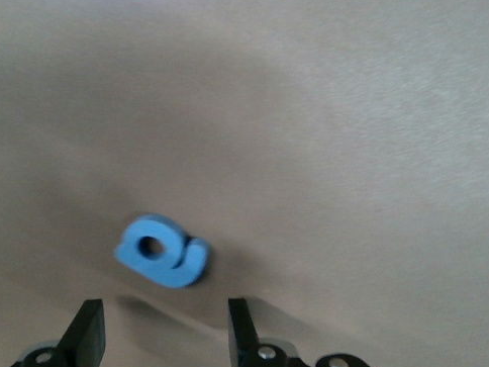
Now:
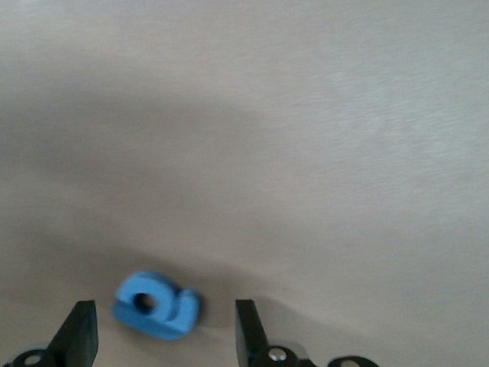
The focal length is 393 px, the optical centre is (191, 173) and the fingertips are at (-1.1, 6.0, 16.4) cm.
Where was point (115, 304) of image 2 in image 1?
[119, 245]
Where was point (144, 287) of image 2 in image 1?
[152, 230]
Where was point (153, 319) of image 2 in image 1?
[158, 265]
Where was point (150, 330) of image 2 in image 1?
[154, 275]
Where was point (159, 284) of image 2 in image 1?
[167, 228]
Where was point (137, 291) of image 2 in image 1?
[144, 234]
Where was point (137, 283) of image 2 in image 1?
[145, 225]
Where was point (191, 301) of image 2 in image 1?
[200, 250]
